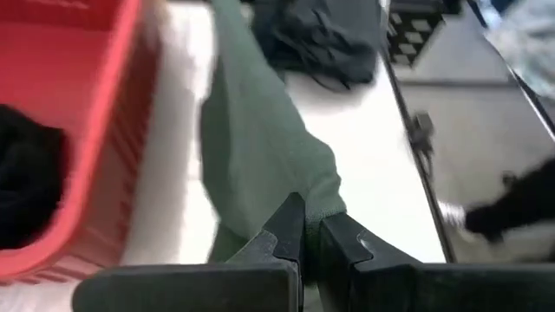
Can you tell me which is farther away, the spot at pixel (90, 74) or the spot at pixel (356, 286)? the spot at pixel (90, 74)
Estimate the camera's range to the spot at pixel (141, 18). 43 centimeters
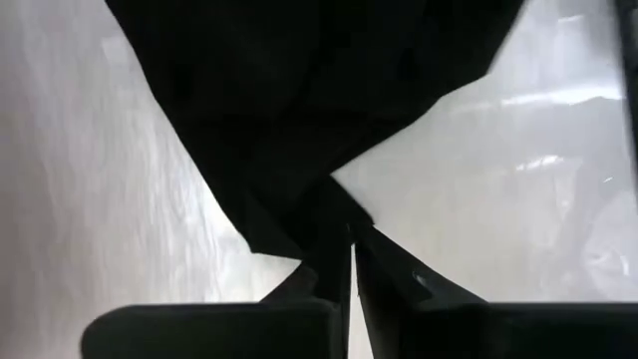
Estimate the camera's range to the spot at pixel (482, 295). 24 centimeters
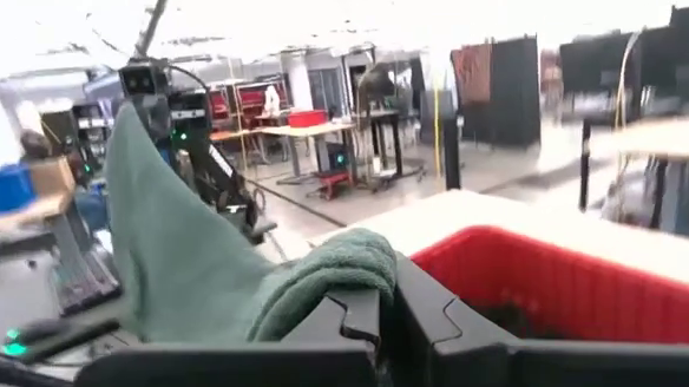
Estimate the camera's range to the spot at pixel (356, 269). 9 centimeters
